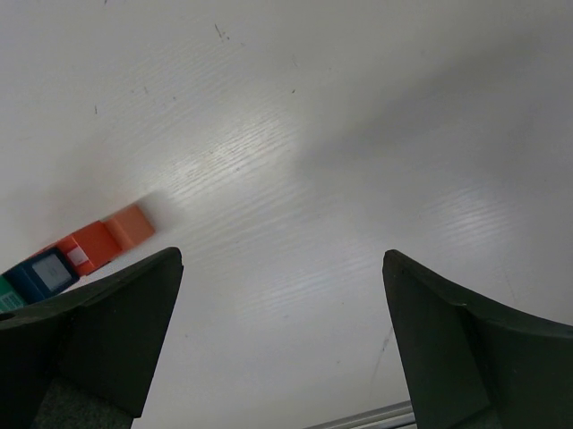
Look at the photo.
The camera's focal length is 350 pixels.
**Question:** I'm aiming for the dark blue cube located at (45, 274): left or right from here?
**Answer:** With respect to the fingers, the dark blue cube located at (45, 274) is located on the left.

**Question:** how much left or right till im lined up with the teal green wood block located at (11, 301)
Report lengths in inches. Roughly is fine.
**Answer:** The side offset from the fingertips to the teal green wood block located at (11, 301) works out to 7 in to the left.

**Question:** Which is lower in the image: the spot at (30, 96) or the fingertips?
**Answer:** The fingertips are lower in the image.

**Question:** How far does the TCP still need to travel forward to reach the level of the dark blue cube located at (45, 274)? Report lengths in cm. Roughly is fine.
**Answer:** Along the gripper's pointing direction, the dark blue cube located at (45, 274) lies ahead of the fingertips by 3 cm.

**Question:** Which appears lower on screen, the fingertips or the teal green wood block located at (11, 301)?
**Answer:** In the picture, the teal green wood block located at (11, 301) appears lower than the fingertips.

